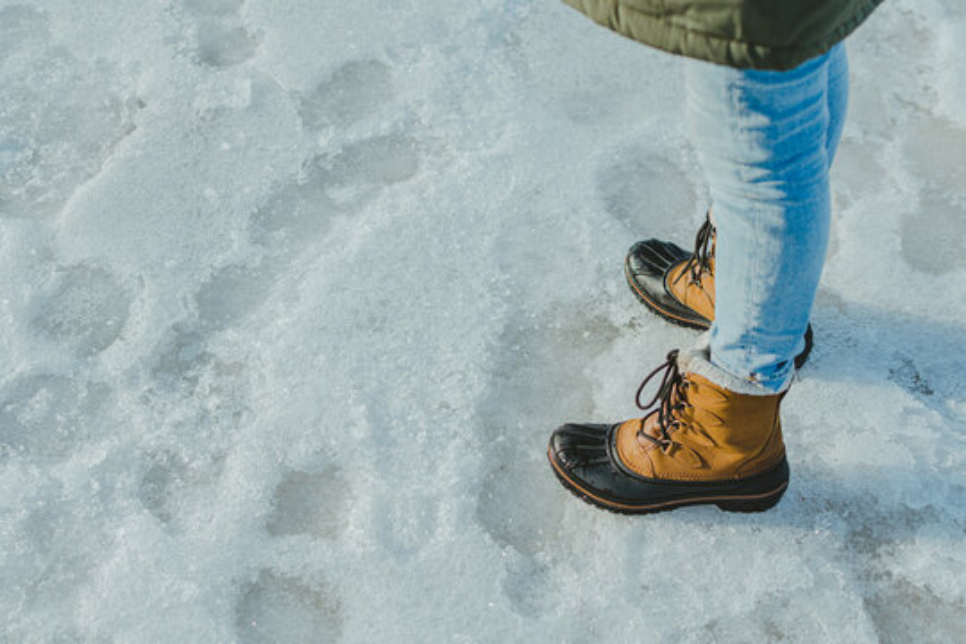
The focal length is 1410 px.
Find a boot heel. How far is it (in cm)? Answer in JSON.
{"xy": [750, 503], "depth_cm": 168.8}
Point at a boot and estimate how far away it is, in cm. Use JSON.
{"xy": [680, 446], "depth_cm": 166.5}
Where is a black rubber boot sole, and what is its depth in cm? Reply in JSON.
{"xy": [648, 491], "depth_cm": 168.8}
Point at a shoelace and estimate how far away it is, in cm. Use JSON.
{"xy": [664, 399], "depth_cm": 166.6}
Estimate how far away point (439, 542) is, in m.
1.688
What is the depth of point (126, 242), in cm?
200.8
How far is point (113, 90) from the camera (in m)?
2.235
